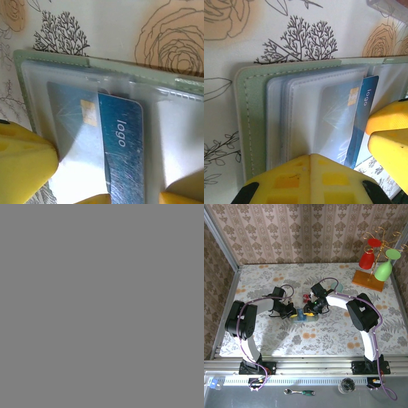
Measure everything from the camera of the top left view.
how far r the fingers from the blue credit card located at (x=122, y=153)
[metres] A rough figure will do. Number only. 0.02
